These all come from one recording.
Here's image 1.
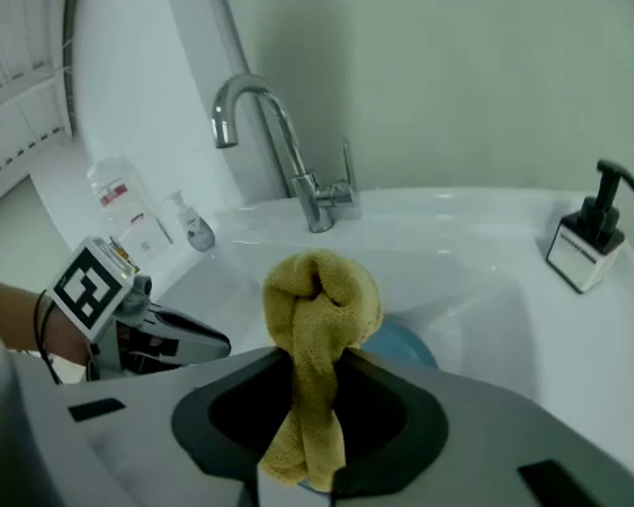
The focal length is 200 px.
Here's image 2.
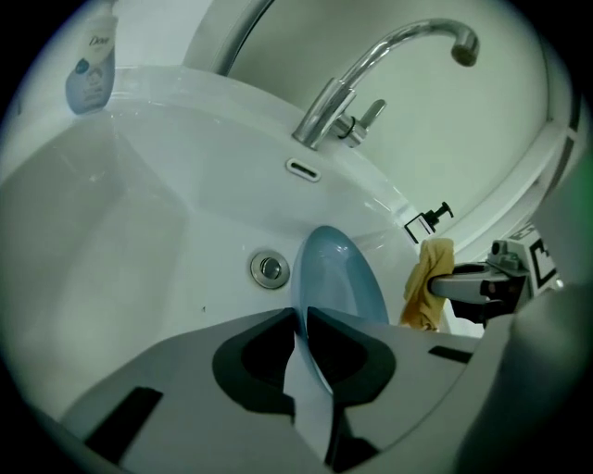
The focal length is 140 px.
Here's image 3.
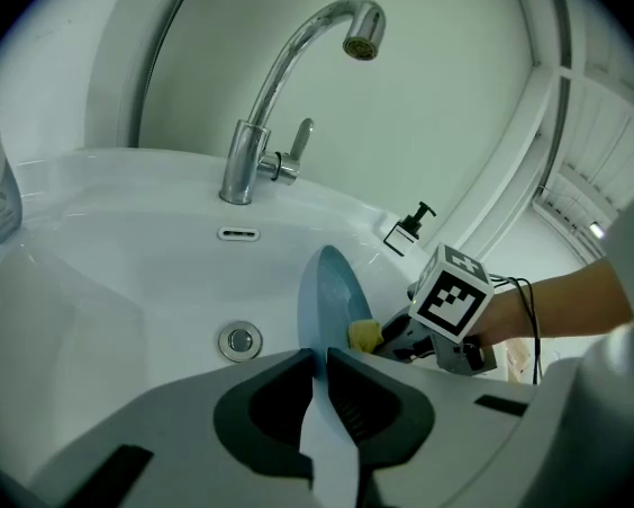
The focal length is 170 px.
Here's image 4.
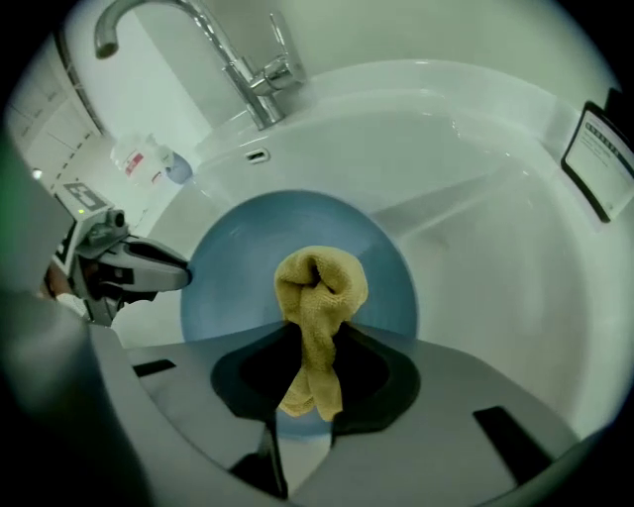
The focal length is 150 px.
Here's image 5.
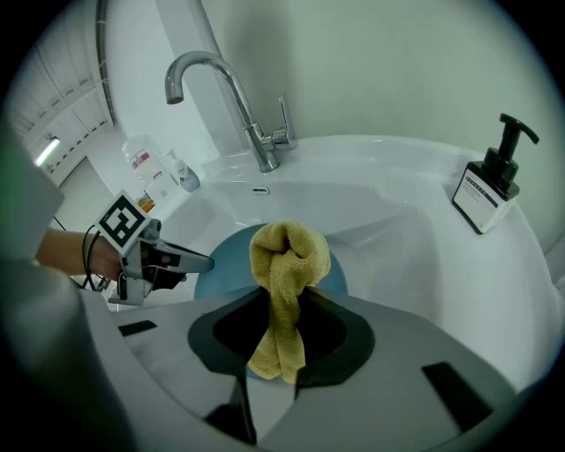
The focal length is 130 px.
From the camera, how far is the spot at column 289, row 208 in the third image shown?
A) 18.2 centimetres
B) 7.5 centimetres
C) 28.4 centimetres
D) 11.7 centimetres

C) 28.4 centimetres

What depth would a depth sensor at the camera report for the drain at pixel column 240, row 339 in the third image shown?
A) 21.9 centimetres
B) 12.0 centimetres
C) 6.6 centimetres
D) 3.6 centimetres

A) 21.9 centimetres

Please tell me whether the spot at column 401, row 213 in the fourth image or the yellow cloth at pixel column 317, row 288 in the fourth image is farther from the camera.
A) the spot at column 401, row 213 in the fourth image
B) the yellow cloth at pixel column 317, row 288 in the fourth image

A) the spot at column 401, row 213 in the fourth image

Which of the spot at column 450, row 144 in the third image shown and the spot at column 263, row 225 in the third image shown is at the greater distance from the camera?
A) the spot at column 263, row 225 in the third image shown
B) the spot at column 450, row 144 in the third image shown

B) the spot at column 450, row 144 in the third image shown

